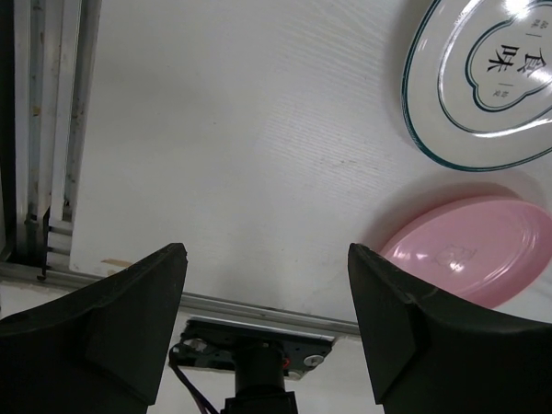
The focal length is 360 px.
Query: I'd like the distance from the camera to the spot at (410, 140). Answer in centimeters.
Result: 29.7 cm
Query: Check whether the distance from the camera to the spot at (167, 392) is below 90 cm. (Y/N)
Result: Y
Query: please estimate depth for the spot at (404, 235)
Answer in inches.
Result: 13.4 in
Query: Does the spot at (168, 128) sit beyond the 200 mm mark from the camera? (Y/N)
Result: Y
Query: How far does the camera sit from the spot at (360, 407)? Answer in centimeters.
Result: 65.1 cm
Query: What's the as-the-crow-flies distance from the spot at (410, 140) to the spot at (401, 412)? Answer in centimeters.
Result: 25.0 cm
